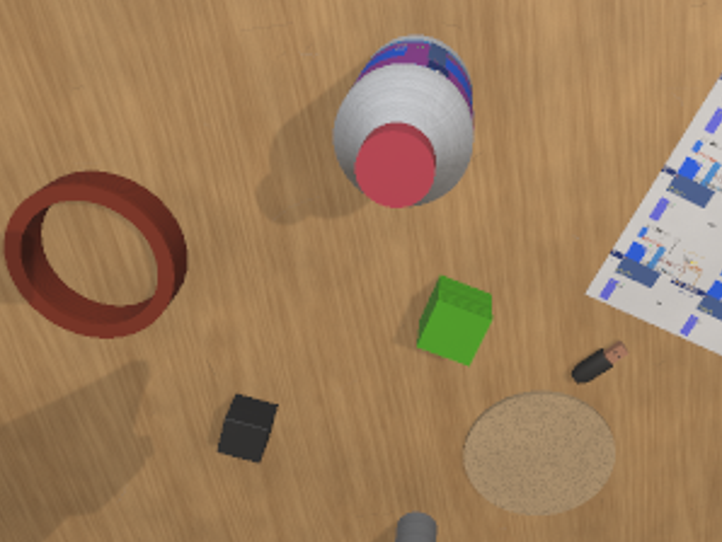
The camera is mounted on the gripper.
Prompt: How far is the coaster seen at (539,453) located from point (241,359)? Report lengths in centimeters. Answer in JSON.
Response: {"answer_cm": 19.9}

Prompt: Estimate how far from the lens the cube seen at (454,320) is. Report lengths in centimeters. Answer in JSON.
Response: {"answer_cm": 43.3}

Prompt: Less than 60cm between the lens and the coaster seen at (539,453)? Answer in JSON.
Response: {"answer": true}

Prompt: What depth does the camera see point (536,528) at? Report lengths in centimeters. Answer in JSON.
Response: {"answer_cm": 53.0}

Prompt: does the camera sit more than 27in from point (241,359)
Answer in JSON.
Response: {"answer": false}

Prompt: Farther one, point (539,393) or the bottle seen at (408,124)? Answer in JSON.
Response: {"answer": "point (539,393)"}

